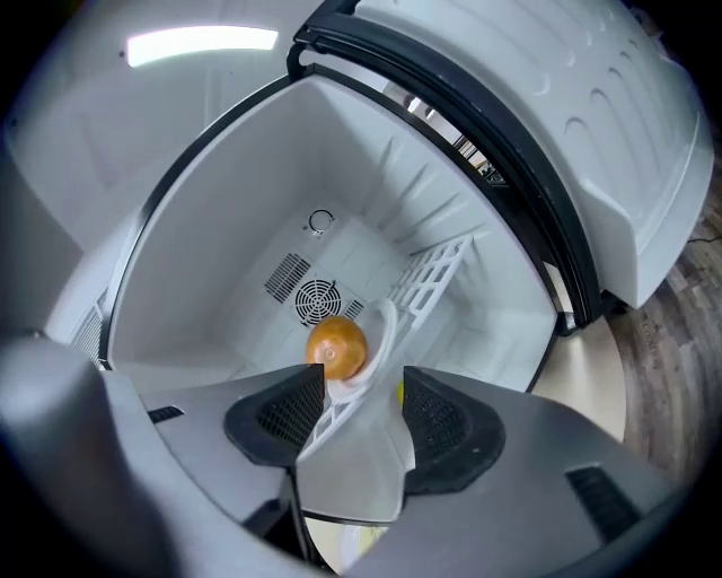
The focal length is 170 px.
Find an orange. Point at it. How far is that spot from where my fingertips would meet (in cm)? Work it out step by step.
Where the fingertips would meet: at (352, 365), depth: about 10.7 cm
Orange: at (336, 347), depth: about 15.9 cm
Forward = object depth - fingertip depth = 15.9 - 10.7 = 5.2 cm
Right of the fingertips: about -1.9 cm
Down from the fingertips: about 0.7 cm
Distance = sqrt(forward^2 + right^2 + down^2) = sqrt(5.2^2 + (-1.9)^2 + 0.7^2) = 5.6 cm
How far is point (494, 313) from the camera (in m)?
0.25
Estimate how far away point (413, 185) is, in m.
0.16
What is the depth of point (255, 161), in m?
0.13
